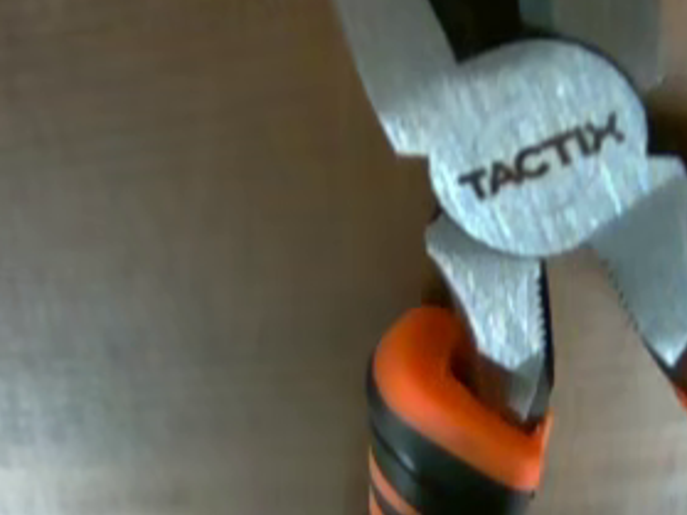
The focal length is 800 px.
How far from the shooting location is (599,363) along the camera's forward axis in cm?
7.9

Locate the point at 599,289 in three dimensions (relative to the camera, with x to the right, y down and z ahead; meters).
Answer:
(0.025, 0.003, 0.076)

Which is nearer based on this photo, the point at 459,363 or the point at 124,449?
the point at 459,363

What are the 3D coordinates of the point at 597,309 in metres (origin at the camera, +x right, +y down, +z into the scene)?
(0.025, 0.005, 0.077)

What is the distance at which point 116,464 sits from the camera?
0.323ft

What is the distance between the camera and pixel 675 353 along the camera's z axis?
0.07 meters

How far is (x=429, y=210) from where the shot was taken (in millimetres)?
76

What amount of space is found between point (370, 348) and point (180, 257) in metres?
0.02

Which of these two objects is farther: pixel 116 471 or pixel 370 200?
pixel 116 471

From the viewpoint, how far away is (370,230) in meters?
0.08

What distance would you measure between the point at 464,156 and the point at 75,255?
0.04 metres

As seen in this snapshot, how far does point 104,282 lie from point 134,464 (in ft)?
0.08

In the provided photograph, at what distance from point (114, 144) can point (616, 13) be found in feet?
0.16

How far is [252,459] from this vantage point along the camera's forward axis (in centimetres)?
9.4

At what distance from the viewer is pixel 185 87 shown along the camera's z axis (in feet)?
0.25

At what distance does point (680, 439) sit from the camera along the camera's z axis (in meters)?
0.08

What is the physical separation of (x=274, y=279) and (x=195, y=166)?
0.54 inches

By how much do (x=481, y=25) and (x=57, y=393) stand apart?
0.208 ft

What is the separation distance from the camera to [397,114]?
0.07 meters

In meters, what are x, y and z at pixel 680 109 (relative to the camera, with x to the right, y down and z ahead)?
(0.029, -0.013, 0.068)
